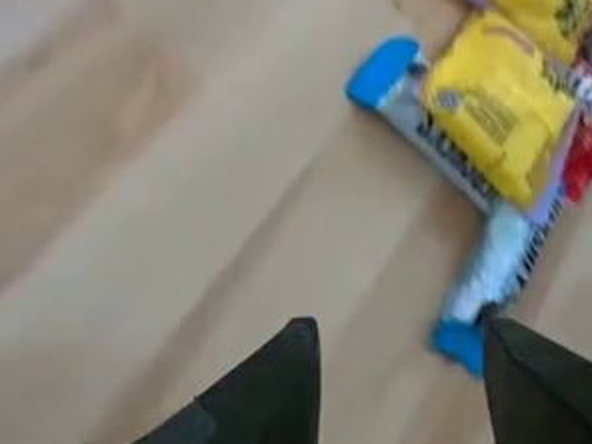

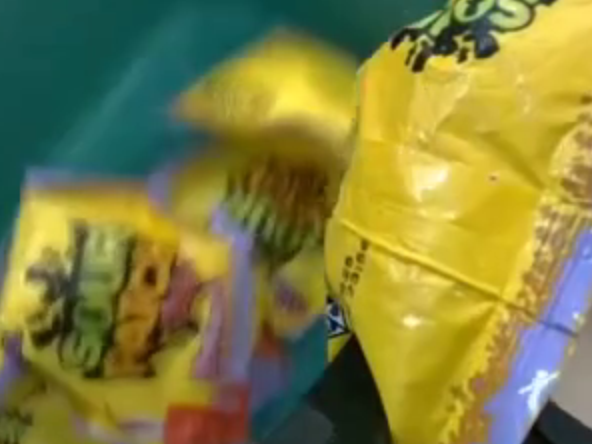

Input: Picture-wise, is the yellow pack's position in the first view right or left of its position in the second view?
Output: right
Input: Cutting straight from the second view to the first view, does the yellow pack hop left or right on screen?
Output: right
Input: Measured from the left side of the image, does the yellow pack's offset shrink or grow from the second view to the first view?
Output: grow
